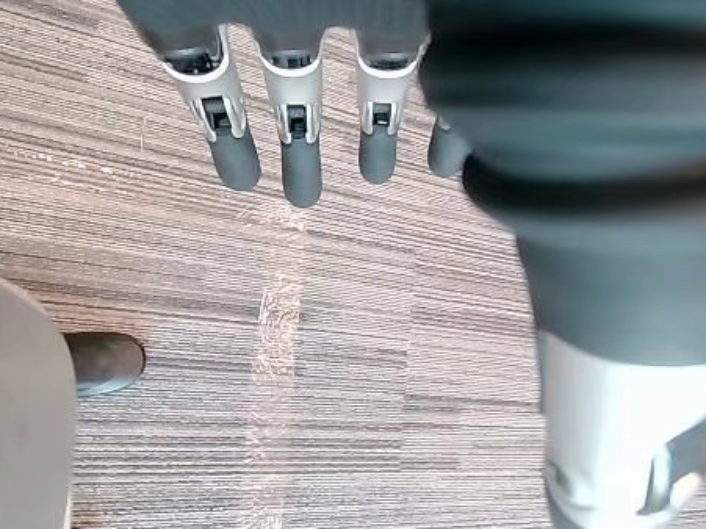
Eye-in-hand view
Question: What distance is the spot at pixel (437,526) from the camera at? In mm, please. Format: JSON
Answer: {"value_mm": 655}

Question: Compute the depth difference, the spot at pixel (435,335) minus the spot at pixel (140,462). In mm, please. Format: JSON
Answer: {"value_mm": 163}

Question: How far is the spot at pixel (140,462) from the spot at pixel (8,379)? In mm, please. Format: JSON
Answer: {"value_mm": 399}

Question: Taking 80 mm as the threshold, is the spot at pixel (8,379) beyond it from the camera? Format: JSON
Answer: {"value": true}

